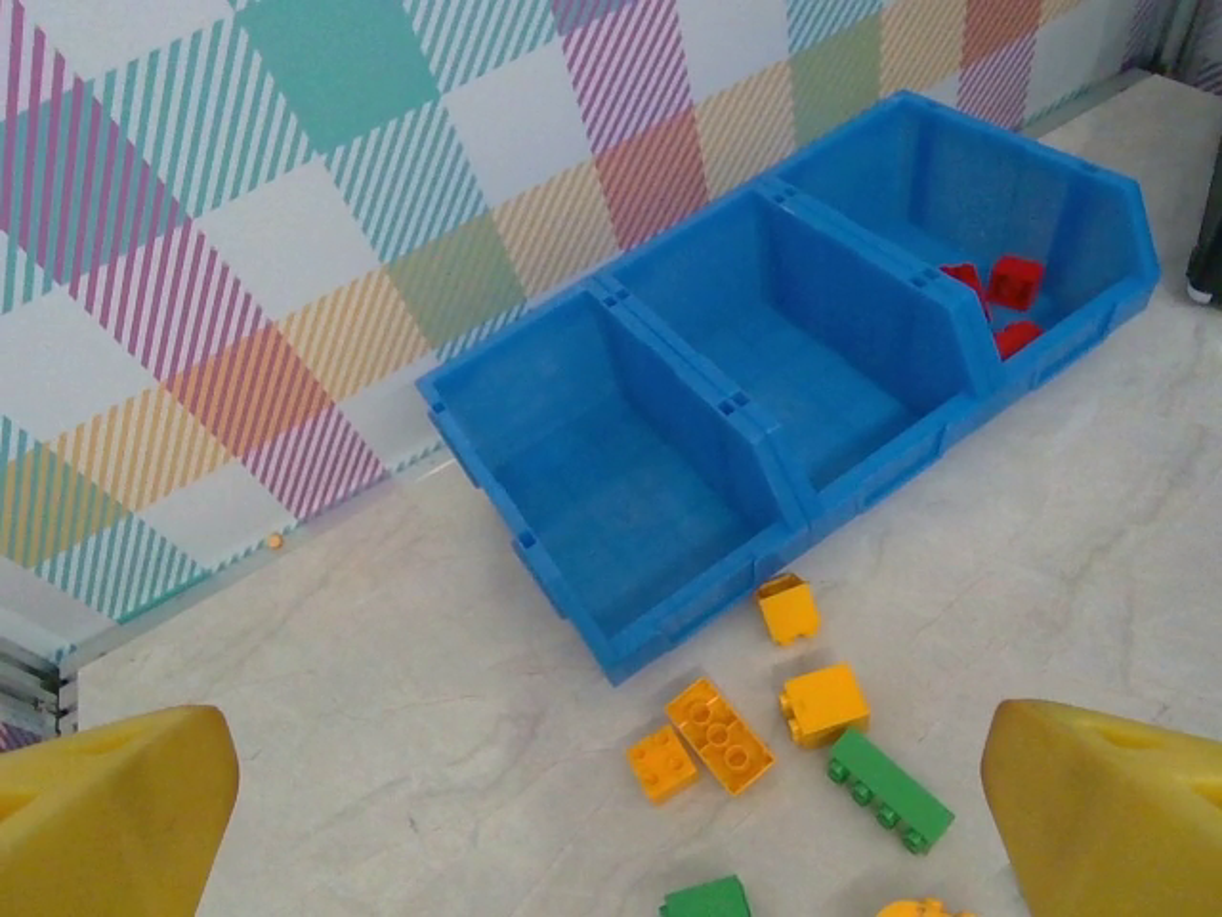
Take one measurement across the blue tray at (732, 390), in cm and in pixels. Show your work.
Actual size ≈ 24.6 cm
Edge pixels: (721, 204), (899, 484)
Apparent size = √((899 - 721)² + (484 - 204)²) = 332 px
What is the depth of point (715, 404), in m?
0.453
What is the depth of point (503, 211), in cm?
55.5
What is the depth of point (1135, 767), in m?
0.071
